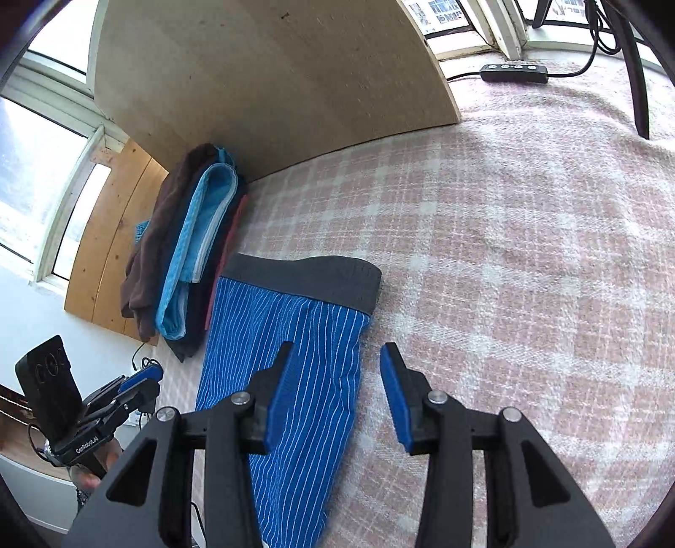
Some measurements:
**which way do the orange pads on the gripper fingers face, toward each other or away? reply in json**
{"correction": "the pads are blue, not orange", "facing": "toward each other"}

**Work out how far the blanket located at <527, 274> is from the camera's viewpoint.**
~11.5 cm.

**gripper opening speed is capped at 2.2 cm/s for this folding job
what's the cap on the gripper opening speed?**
2.2 cm/s

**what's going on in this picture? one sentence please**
a gripper with two dark jaws is held over a cloth-covered surface with a striped blue garment lying on it, next to a small pile of folded fabric and some windows.

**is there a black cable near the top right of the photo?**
yes, there's a black cable up there.

